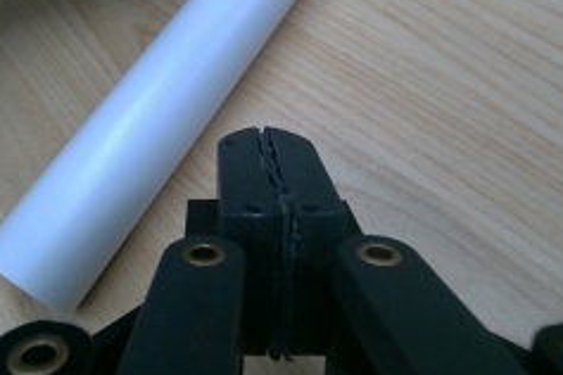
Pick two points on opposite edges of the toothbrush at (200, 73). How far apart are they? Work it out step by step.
True size: about 2.5 cm
Opposite edges: (154, 40), (230, 94)
Apparent size = sqrt((230 - 154)^2 + (94 - 40)^2) = 93 px
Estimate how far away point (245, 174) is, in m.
0.088
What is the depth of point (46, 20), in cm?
18.3
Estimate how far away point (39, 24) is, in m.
0.183
